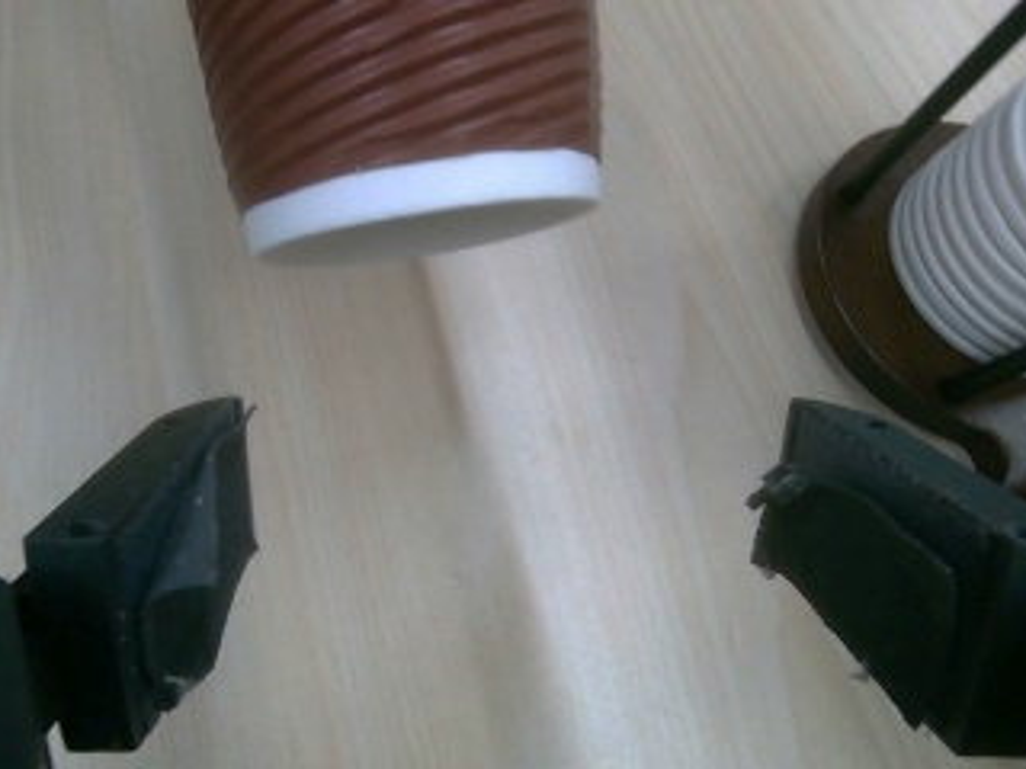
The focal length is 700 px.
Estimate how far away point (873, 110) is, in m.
0.24
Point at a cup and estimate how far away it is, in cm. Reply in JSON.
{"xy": [399, 97], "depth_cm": 9.1}
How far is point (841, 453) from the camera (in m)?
0.09
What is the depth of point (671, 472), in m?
0.19
